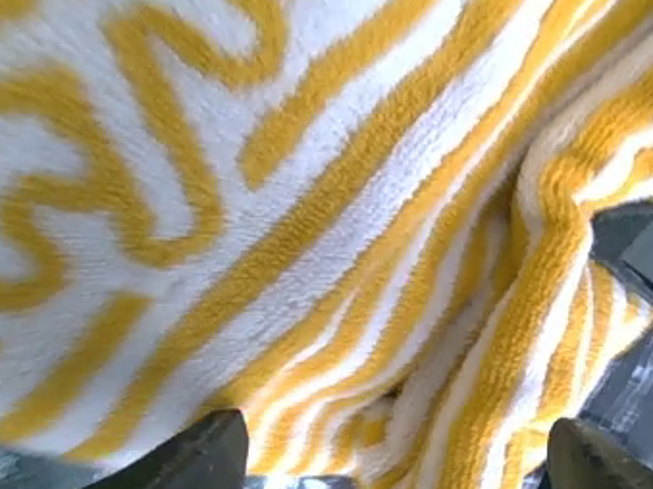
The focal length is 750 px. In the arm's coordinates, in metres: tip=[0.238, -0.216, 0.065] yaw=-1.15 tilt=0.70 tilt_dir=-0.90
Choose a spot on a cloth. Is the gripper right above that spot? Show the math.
Cloth: at (156, 145)
Going straight down, the gripper lands at: (285, 329)
Offset right in the image ≈ -0.019 m
Offset up in the image ≈ 0.050 m
Image right, in the arm's axes = (cos(yaw), sin(yaw)) = (cos(-1.15), sin(-1.15)) = (0.408, -0.913)
Image up, in the arm's axes = (-sin(yaw), cos(yaw)) = (0.913, 0.408)
Move = offset right × image right + offset up × image up = -0.019 × (0.408, -0.913) + 0.050 × (0.913, 0.408) = (0.038, 0.038) m
Goal = tip + move = (0.238, -0.216) + (0.038, 0.038) = (0.276, -0.178) m
Distance to move = √(0.038² + 0.038²) = 0.054 m
Lined up (within 0.02 m)? 0.054 ≥ 0.02, so no
